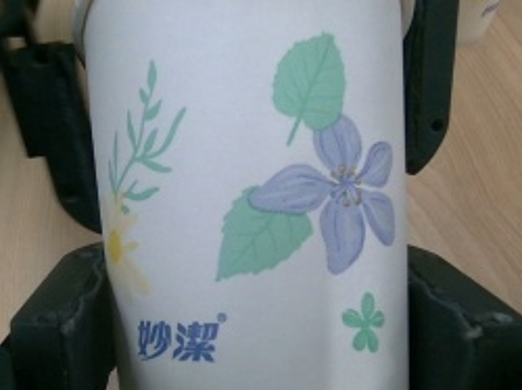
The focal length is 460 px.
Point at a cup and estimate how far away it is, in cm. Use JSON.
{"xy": [259, 251], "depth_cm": 6.6}
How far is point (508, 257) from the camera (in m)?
0.199
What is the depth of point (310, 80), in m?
0.065
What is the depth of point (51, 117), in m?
0.097
